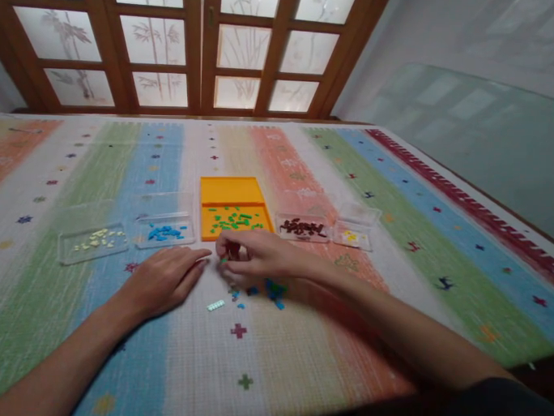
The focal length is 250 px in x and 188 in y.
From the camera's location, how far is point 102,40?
1.31 m

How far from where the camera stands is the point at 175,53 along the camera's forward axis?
5.084 ft

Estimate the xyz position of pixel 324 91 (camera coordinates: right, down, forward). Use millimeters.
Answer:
(422, -1379, 2199)

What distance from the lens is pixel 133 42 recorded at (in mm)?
1410

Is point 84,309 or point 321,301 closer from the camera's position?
point 84,309

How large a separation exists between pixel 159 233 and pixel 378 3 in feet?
7.88

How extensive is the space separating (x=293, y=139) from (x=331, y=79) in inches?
72.85

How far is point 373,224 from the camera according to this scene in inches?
21.91

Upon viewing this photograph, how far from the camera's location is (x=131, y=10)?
3.973 ft

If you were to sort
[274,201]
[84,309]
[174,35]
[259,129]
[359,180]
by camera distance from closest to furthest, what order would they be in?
1. [84,309]
2. [274,201]
3. [359,180]
4. [259,129]
5. [174,35]

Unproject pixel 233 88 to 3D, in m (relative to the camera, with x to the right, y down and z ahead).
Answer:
(-0.366, -1.355, 1.980)

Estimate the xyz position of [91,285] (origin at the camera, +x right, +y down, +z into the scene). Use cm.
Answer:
(-26.1, 14.5, 33.6)

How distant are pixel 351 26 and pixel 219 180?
2.17m

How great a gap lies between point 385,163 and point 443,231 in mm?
288

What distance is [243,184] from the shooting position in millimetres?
550

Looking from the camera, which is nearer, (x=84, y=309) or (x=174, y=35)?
(x=84, y=309)

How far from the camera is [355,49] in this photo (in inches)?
74.50

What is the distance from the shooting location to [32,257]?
13.39 inches

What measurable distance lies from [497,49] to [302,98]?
1.29 metres

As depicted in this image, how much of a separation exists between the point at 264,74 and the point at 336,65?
60.1 cm

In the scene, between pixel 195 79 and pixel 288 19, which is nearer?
pixel 288 19

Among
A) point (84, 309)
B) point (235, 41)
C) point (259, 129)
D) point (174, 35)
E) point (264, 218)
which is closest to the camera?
point (84, 309)

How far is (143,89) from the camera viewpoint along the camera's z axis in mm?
1735
